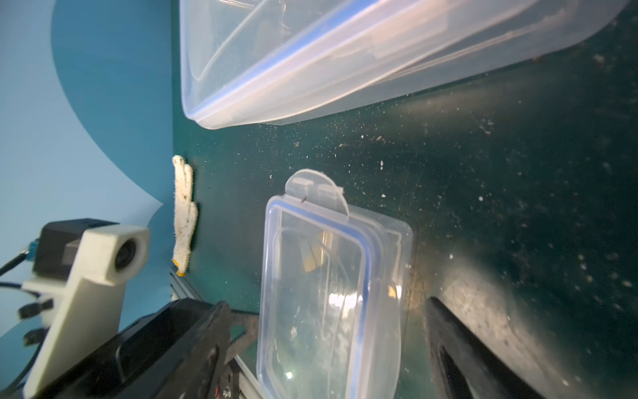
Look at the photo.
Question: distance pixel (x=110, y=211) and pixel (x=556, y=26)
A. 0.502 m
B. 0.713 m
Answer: B

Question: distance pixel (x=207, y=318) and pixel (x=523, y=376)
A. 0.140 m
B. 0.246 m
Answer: A

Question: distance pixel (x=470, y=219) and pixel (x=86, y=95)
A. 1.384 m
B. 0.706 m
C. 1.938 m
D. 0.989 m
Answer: B

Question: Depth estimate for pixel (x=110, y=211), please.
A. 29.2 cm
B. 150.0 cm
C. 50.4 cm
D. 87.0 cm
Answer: C

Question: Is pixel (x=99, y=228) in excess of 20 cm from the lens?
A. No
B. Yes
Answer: A

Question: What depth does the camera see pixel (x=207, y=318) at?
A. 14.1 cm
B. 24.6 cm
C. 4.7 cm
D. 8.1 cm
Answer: D

